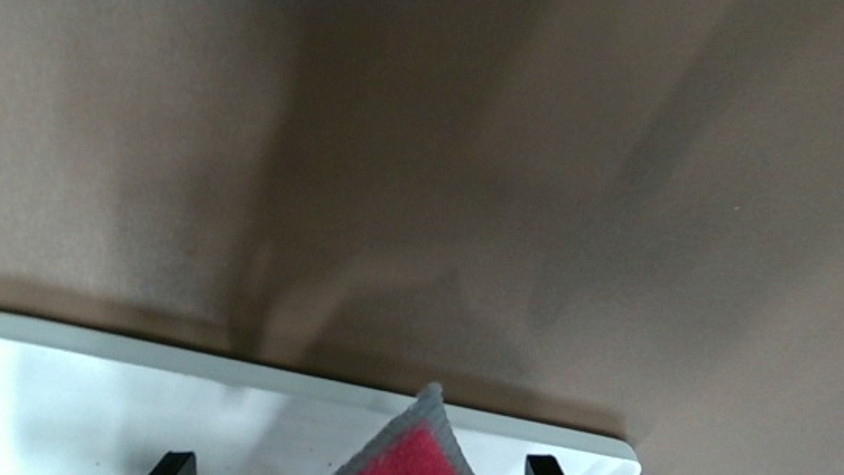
The tray @ x=84, y=422 sideways from the fingers: how far in millimetres? 88 to the left
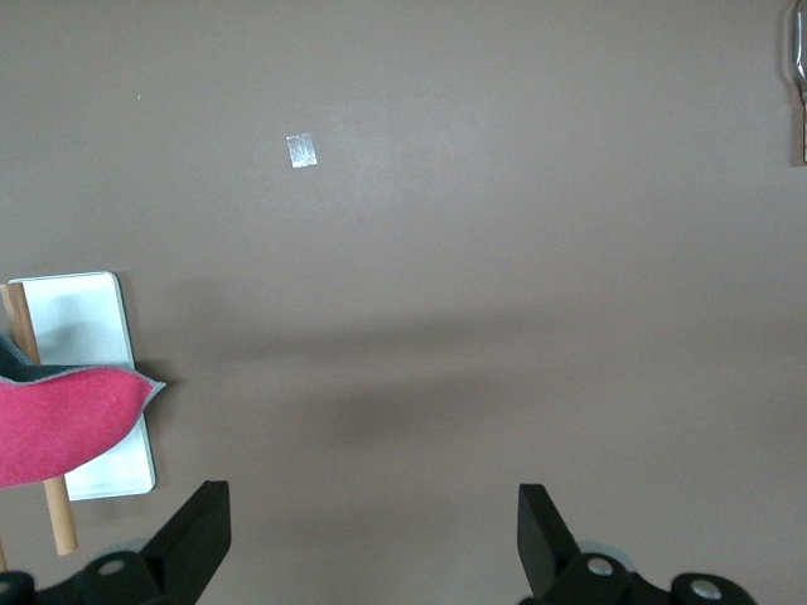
The cloth @ x=63, y=421 sideways from the fingers: how far in millimetres? 284 to the left
